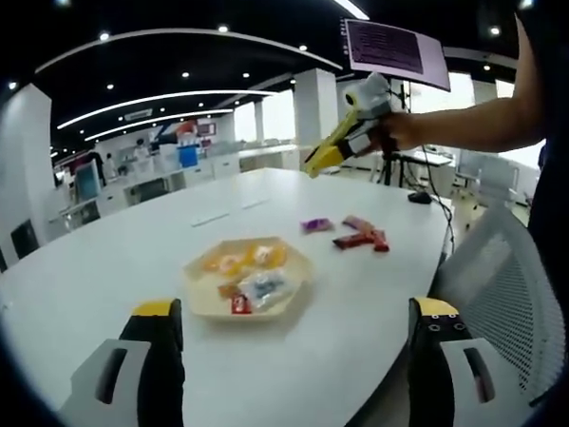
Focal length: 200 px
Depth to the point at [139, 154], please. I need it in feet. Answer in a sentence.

I'd say 14.5 feet.

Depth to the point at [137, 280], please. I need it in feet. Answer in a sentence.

I'd say 1.1 feet.

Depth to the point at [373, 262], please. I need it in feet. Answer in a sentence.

I'd say 1.1 feet.

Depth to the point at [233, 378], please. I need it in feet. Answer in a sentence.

I'd say 0.5 feet.

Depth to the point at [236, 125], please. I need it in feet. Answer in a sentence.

I'd say 18.9 feet.

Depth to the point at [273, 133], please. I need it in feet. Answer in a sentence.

I'd say 18.6 feet.

